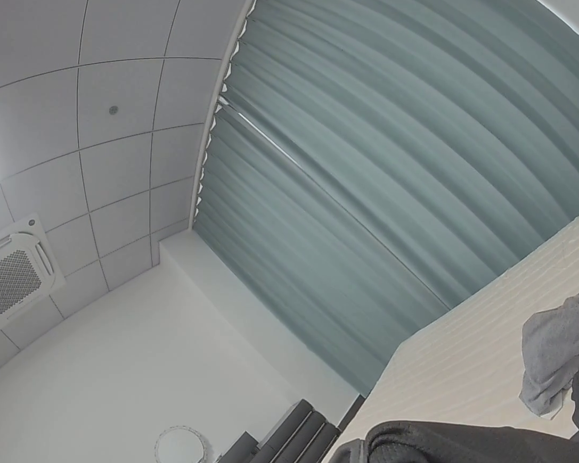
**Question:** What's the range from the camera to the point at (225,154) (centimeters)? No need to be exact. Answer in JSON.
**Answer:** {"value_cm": 268}

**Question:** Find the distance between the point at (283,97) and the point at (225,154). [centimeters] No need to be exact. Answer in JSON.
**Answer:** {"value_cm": 87}

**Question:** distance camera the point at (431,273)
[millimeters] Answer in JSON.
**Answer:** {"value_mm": 1687}

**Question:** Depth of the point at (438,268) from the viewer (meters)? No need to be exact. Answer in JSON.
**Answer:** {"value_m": 1.64}

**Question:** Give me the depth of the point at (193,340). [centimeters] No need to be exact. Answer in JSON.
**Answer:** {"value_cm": 293}

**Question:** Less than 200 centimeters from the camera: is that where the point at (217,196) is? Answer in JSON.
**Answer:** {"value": false}

